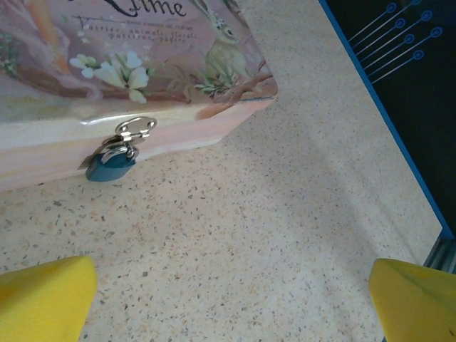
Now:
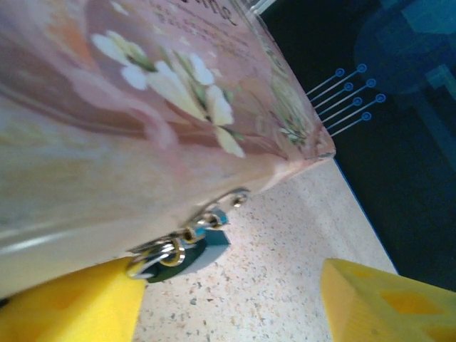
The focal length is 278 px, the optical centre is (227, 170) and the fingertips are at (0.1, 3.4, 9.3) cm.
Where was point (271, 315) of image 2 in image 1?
[253, 216]
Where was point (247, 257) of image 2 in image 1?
[239, 177]
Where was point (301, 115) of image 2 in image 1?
[236, 72]
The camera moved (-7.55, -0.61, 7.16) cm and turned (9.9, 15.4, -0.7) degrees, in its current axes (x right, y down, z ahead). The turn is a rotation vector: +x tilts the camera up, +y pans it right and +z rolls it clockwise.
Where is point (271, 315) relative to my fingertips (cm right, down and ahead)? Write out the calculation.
Same point in image 1: (253, 216)
Lens distortion: small
Without the rotation = (253, 216) rotated by (-9.9, -15.4, 0.7) degrees = (176, 268)
Disparity in x = 176 - 271 = -95 px
Pixels from centre = 176 - 227 = -51 px
Depth = (focal length × move right - pixels from centre × move ahead) / disparity = (278 × (-7.55) - (-51) × 7.16) / (-95) = (-2098.9 - (-365.16)) / (-95) = -1733.74 / (-95) = 18.2 cm
Right of the camera ≈ 2.9 cm
Down from the camera ≈ 9.6 cm
From the fingertips = (right, down, depth) - fingertips = (2.9, 9.6, 18.2) - (0.1, 3.4, 9.3) = (2.8, 6.2, 8.9) cm
Is that point where the fingertips would close? no
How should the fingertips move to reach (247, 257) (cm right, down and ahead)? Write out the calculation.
Same point in image 1: (239, 177)
Lens distortion: small
Without the rotation = (239, 177) rotated by (-9.9, -15.4, 0.7) degrees = (162, 227)
Disparity in x = 162 - 247 = -85 px
Pixels from centre = 162 - 227 = -65 px
Depth = (focal length × move right - pixels from centre × move ahead) / disparity = (278 × (-7.55) - (-65) × 7.16) / (-85) = (-2098.9 - (-465.4)) / (-85) = -1633.5 / (-85) = 19.2 cm
Right of the camera = (x - centre x) × depth / focal length = (247 - 227) × 19.2 / 278 = 1.4 cm
Down from the camera = (y - centre y) × depth / focal length = (257 - 170) × 19.2 / 278 = 6.0 cm
From the fingertips = (right, down, depth) - fingertips = (1.4, 6.0, 19.2) - (0.1, 3.4, 9.3) = (1.3, 2.6, 9.9) cm
Is that point where the fingertips would close? no
